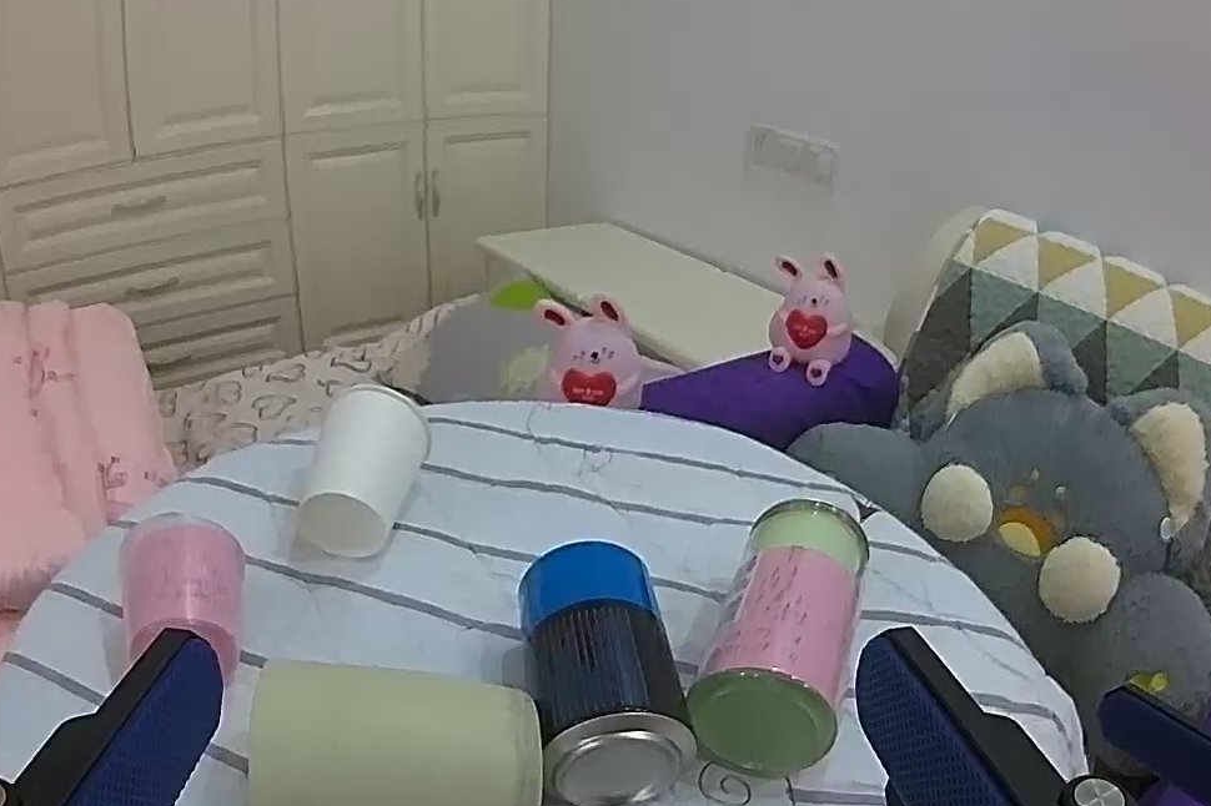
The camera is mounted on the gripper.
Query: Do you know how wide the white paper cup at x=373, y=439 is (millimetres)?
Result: 58
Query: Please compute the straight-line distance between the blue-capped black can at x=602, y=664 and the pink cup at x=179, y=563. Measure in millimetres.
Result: 204
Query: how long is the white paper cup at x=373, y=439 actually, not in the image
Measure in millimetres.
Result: 104
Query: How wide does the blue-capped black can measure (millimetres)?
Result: 59
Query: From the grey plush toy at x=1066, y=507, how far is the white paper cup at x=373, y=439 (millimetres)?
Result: 718
